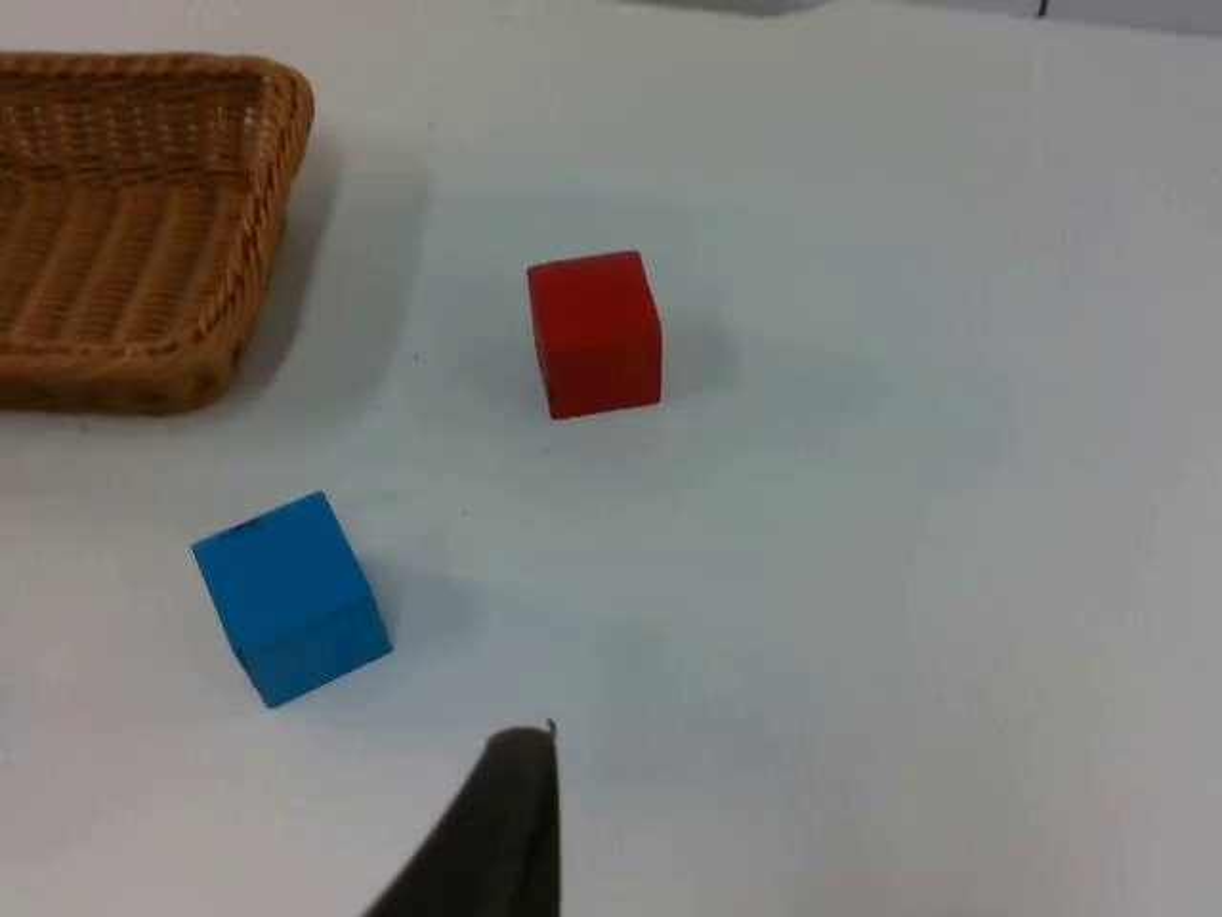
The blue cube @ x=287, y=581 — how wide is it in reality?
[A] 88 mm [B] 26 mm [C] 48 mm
C
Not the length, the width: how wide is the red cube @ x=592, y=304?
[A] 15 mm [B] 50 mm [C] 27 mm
B
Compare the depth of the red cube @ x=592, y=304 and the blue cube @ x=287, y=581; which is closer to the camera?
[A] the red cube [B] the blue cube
B
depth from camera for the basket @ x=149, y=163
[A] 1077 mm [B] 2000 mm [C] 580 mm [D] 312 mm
C
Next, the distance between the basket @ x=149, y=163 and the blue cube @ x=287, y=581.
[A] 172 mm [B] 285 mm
B
